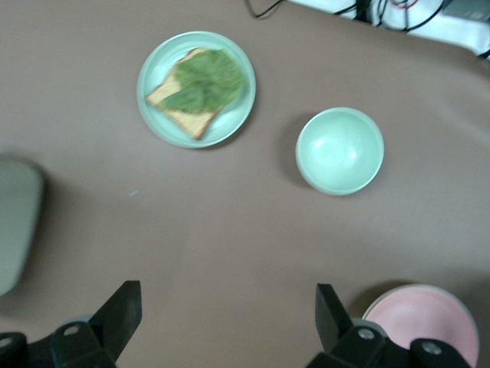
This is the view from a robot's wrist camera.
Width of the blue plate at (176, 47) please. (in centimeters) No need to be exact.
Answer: Somewhere near 20 centimeters.
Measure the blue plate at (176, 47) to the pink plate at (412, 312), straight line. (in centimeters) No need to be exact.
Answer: Around 61 centimeters, point to point.
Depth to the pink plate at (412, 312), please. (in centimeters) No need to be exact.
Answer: Maybe 50 centimeters.
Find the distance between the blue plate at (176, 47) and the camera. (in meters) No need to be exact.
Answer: About 0.52 meters from the camera.
